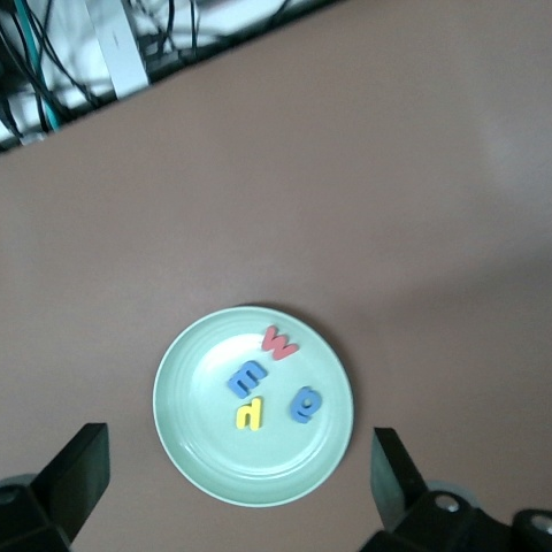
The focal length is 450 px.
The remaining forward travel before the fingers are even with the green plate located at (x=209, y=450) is 29.0 centimetres.
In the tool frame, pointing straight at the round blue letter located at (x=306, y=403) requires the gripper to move down.
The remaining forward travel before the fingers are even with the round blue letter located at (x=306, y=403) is 27.9 centimetres.
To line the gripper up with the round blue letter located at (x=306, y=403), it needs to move 4.7 centimetres to the right.
